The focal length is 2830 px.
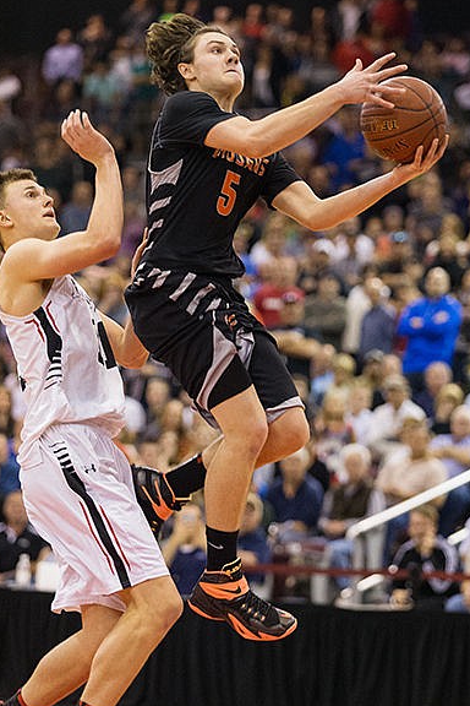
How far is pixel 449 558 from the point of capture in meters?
18.0

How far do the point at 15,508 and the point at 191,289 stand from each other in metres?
10.3

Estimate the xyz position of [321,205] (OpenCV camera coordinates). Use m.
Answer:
(0.30, -0.52, 9.95)

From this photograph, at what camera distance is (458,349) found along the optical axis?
2305cm

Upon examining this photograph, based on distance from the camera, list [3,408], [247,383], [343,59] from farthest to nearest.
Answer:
[343,59] → [3,408] → [247,383]

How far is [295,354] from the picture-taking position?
23.0 meters

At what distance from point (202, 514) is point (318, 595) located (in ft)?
3.36

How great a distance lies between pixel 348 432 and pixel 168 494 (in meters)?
11.3

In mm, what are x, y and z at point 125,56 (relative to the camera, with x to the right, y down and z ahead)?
(-1300, -3507, 33537)

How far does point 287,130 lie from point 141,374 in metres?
14.8

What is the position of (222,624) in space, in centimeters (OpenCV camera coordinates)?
(-8, 169, 1764)

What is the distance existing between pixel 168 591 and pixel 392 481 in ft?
35.2

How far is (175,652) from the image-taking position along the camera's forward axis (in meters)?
17.7

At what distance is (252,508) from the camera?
18.3 metres

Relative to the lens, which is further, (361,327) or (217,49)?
(361,327)

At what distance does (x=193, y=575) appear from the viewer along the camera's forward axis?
705 inches

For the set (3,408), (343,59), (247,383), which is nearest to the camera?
(247,383)

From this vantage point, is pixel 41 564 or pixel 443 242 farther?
pixel 443 242

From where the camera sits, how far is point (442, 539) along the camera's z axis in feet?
60.1

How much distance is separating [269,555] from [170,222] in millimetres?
9082

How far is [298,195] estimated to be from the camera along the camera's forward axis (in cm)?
1011

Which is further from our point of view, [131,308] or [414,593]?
[414,593]

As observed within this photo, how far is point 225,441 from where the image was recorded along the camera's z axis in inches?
377
